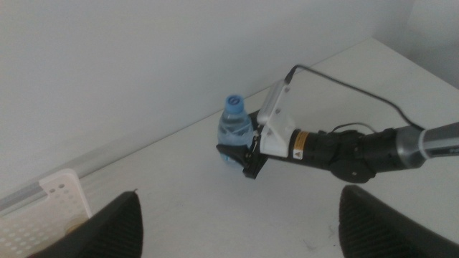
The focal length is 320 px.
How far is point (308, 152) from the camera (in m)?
0.501
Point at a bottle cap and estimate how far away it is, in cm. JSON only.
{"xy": [234, 99], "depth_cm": 54.3}
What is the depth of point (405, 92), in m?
0.752
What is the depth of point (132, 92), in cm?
61.1
